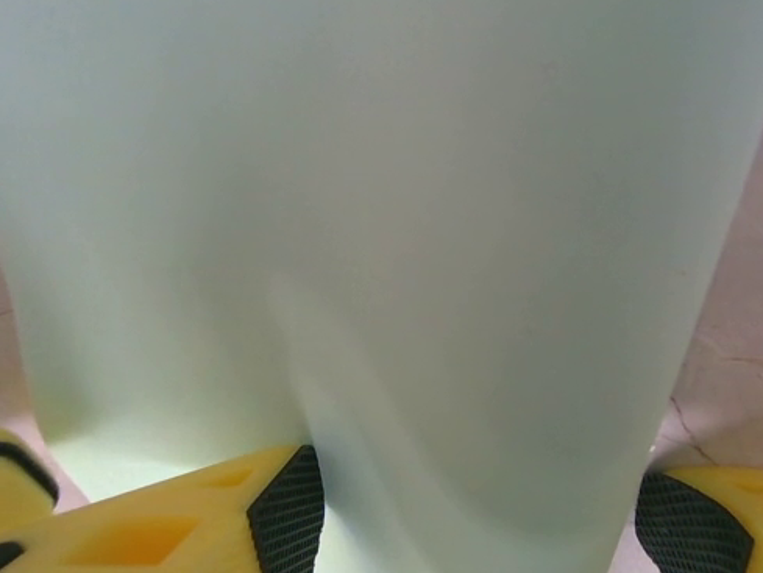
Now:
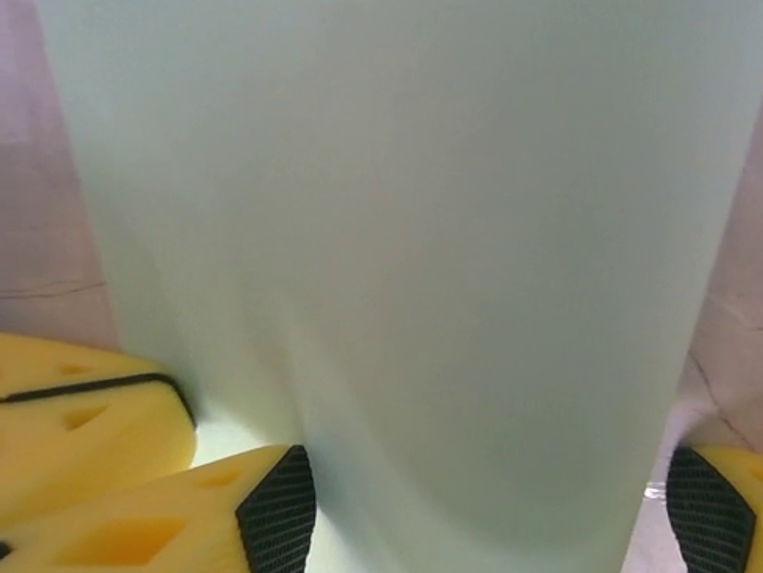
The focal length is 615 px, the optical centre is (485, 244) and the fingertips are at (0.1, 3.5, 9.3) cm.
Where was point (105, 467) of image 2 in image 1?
out of view
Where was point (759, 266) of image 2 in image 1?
[735, 294]
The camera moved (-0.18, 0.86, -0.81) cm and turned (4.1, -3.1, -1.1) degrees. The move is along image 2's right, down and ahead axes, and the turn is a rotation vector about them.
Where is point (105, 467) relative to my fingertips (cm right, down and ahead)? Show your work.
Match in image 1: out of view, so can't triangulate
Depth ≈ 8.6 cm
Right of the camera = (x - centre x) × depth / focal length = (105 - 485) × 8.6 / 615 = -5.3 cm
Down from the camera = (y - centre y) × depth / focal length = (467 - 244) × 8.6 / 615 = 3.1 cm
From the fingertips = (right, down, depth) - fingertips = (-5.3, 3.1, 8.6) - (0.1, 3.5, 9.3) = (-5.4, -0.4, -0.7) cm
Would the fingertips close on that exact spot? no
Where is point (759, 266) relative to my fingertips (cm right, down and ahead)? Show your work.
Match in image 1: (735, 294)
Lens distortion: small
With the camera's turn undone = (735, 294) rotated by (-4.1, 3.1, 1.1) degrees = (776, 346)
Shift in y = 346 - 266 = 80 px
Pixels from centre = 346 - 244 = 102 px
Depth = (focal length × move down - pixels from centre × move ahead) / shift = (615 × 0.86 - 102 × (-0.81)) / 80 = (528.9 - (-82.62)) / 80 = 611.52 / 80 = 7.6 cm
Right of the camera = (x - centre x) × depth / focal length = (759 - 485) × 7.6 / 615 = 3.4 cm
Down from the camera = (y - centre y) × depth / focal length = (266 - 244) × 7.6 / 615 = 0.3 cm
From the fingertips = (right, down, depth) - fingertips = (3.4, 0.3, 7.6) - (0.1, 3.5, 9.3) = (3.3, -3.2, -1.7) cm
Would the fingertips close on that exact spot? no
